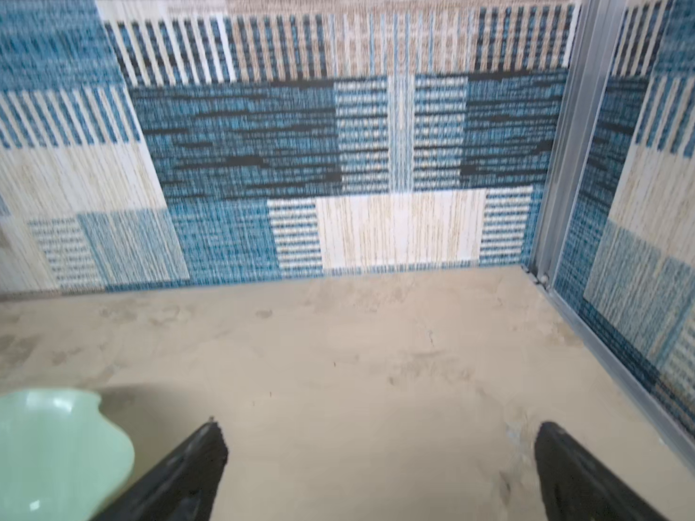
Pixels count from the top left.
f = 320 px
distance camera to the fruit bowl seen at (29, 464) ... 26 centimetres
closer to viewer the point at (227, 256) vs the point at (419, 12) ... The point at (419, 12)
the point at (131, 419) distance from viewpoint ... 31 centimetres
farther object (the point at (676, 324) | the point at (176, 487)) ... The point at (676, 324)
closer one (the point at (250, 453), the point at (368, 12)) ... The point at (250, 453)
